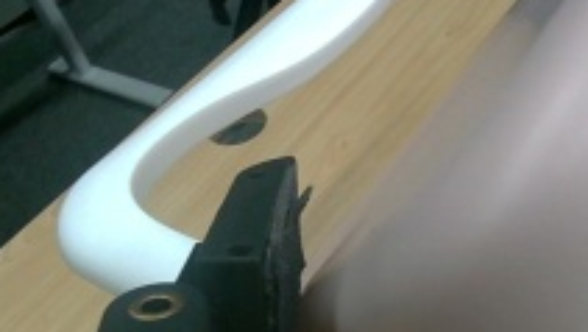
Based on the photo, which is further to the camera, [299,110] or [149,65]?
[149,65]

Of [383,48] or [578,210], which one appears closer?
[578,210]

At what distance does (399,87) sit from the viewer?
505mm

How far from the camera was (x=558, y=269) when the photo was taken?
2.37 inches

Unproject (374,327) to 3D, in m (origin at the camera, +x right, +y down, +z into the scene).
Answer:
(0.010, 0.021, 0.075)

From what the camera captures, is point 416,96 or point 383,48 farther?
point 383,48

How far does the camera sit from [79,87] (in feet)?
6.428

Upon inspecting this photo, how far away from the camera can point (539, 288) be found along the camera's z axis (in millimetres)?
61

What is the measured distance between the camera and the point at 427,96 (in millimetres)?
488

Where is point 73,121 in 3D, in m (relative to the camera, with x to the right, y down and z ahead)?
(-0.623, -0.122, 1.833)

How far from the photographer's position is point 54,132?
5.961 feet

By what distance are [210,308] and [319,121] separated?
42.1 centimetres

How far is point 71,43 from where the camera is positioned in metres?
1.912

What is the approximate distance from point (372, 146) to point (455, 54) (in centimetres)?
12.9

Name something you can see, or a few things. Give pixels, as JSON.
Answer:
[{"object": "handle", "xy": [232, 101]}]

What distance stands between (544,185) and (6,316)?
1.433 ft

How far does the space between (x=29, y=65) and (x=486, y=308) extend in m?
2.268

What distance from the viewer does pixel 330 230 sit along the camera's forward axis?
1.347 feet
